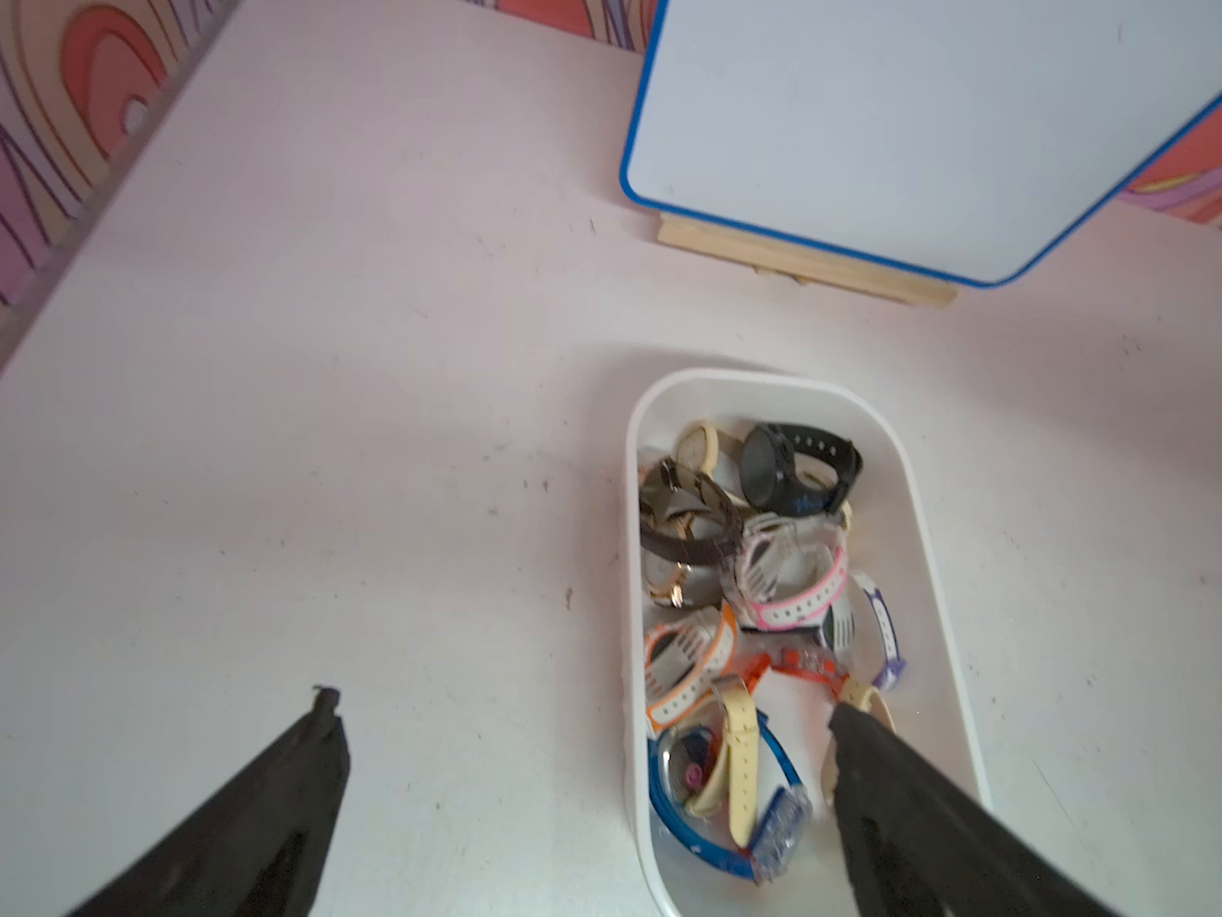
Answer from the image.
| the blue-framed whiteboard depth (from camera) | 30.3 cm |
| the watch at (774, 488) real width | 6.6 cm |
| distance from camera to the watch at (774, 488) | 28.4 cm |
